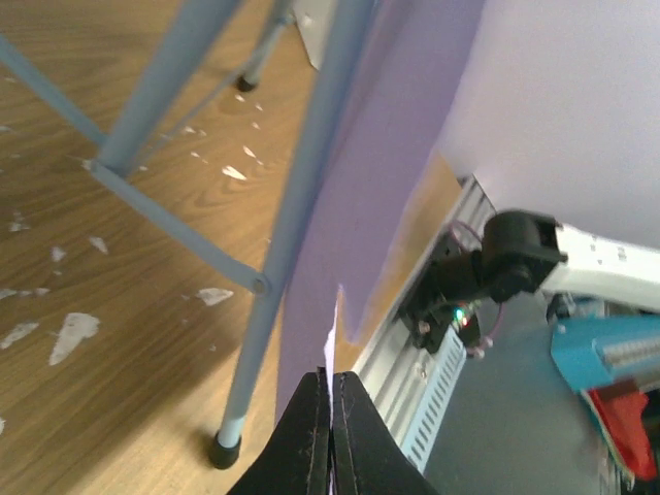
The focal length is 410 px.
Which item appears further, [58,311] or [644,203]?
[644,203]

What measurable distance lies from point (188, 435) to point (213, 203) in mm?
177

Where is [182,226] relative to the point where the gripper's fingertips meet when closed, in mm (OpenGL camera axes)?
(-74, 47, -108)

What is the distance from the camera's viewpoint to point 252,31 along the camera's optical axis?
45.3cm

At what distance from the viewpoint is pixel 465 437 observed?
1.511ft

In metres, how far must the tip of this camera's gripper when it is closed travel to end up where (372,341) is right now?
0.326

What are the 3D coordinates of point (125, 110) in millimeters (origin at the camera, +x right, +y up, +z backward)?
(-106, 74, -209)

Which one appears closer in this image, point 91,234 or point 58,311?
point 58,311

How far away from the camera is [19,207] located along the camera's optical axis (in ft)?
0.786

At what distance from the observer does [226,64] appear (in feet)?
1.332

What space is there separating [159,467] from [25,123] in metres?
0.234

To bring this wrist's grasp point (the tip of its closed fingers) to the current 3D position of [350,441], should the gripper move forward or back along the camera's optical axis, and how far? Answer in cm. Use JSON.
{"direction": "back", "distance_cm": 3.3}

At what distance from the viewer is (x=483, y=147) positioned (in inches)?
28.23

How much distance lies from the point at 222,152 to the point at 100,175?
0.453 ft

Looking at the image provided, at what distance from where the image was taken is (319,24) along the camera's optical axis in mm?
501

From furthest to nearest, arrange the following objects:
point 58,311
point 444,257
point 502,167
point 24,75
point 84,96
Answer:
1. point 502,167
2. point 444,257
3. point 84,96
4. point 24,75
5. point 58,311

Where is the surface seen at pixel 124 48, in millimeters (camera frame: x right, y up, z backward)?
(-168, 167, -329)

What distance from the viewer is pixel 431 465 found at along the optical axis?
40.6 centimetres

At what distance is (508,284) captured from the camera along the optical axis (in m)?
0.425

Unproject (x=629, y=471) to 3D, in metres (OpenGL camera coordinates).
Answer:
(0.542, -0.396, -0.722)

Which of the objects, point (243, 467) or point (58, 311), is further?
point (243, 467)

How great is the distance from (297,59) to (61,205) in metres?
0.343

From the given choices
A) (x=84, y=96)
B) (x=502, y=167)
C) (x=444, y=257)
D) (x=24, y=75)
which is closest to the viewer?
(x=24, y=75)

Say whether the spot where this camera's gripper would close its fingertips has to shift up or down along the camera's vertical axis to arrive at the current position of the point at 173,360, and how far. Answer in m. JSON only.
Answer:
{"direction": "down", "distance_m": 0.039}

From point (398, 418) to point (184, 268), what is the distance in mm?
253

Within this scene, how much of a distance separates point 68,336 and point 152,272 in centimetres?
6.5

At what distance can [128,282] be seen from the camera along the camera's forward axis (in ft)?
0.879
